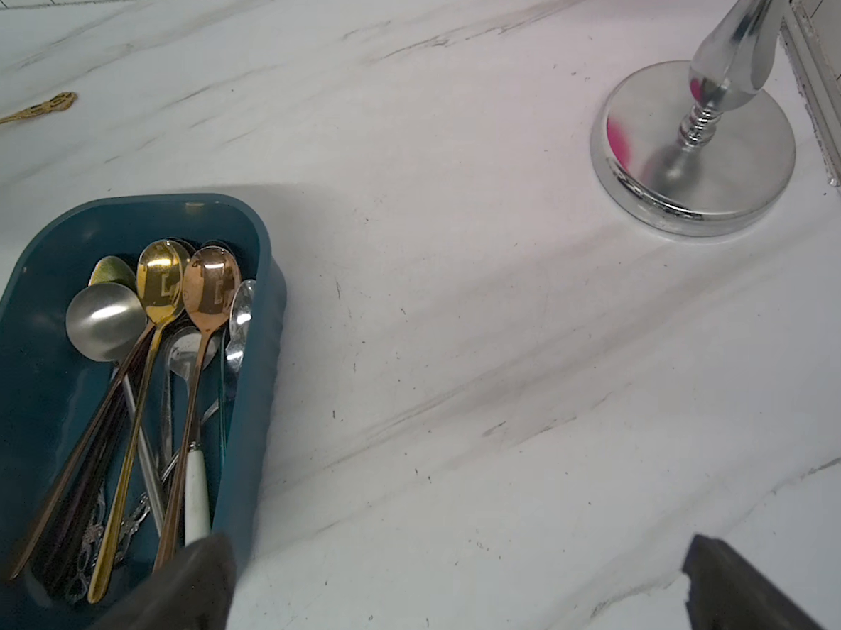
### does the long thin gold spoon at pixel 160,270 fall within 20 cm of gripper tips
(yes/no)
no

